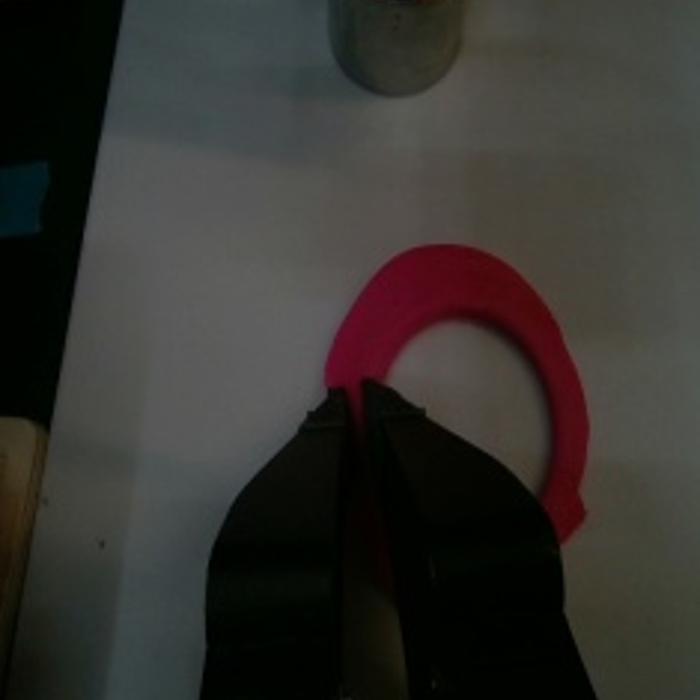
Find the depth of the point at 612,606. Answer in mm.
133 millimetres.
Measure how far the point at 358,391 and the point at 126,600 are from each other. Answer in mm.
81 millimetres.
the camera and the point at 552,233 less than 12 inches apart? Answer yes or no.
Yes.
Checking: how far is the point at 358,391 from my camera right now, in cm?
14.1 centimetres.
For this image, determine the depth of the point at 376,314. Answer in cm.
14.7 centimetres.
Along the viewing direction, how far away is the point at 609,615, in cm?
13.2 centimetres.
